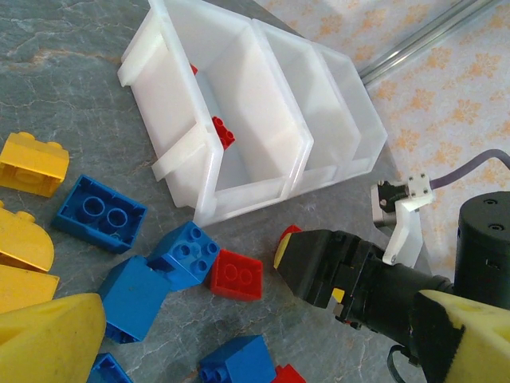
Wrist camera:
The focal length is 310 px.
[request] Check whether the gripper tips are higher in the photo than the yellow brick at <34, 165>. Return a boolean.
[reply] False.
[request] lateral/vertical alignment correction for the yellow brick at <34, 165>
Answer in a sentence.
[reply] The sideways and vertical offset from the gripper's axis to the yellow brick at <34, 165> is 4.9 inches to the left and 0.4 inches up.
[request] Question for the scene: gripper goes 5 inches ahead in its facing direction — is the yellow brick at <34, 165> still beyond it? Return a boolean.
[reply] False
